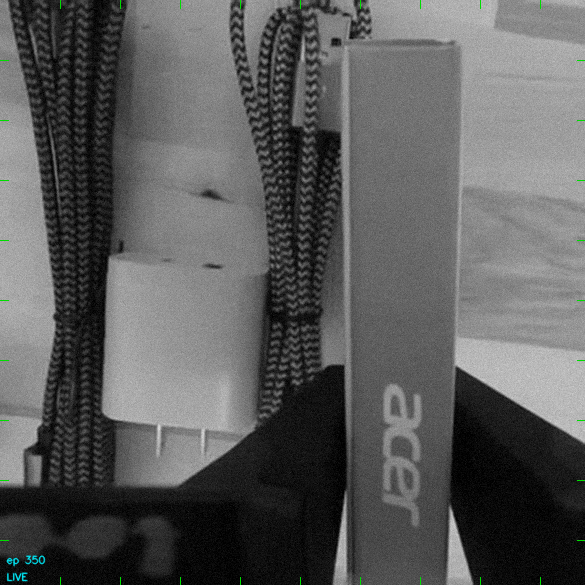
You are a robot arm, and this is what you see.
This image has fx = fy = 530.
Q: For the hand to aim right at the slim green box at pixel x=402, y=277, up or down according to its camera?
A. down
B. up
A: B
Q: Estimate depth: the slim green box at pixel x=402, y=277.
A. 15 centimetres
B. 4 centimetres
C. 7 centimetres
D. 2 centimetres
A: C
